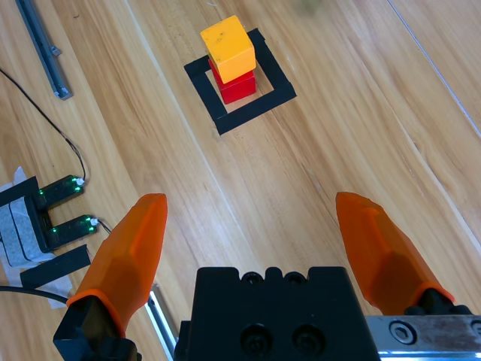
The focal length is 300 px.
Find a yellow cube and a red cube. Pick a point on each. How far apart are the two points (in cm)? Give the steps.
Yellow cube: pixel (229, 45), depth ≈ 27.8 cm
Red cube: pixel (239, 88), depth ≈ 32.8 cm
Difference across the image ≈ 2.6 cm
Depth difference = 32.8 - 27.8 = 5.0 cm
Straight-line distance = √(difference across the image² + depth difference²) = √(2.6² + 5.0²) = 5.6 cm
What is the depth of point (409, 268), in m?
0.095
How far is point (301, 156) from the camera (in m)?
0.339
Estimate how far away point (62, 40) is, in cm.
38.5
